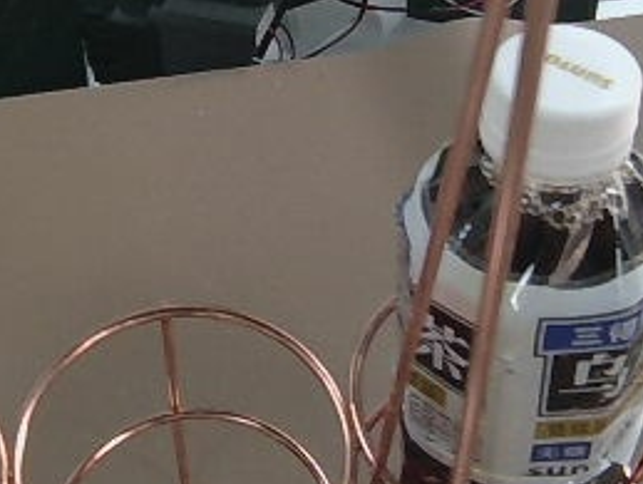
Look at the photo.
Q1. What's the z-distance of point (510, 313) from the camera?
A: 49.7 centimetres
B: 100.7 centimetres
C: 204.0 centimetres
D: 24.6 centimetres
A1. D

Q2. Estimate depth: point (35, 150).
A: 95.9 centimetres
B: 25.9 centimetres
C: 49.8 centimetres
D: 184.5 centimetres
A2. C

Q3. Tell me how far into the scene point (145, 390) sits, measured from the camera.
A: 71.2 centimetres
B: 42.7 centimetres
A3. B

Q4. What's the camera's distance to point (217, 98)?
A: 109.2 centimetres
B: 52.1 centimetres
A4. B

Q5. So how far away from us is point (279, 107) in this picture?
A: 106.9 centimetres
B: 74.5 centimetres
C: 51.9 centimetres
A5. C

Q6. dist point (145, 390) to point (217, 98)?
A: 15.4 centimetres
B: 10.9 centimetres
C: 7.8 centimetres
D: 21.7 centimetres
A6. A

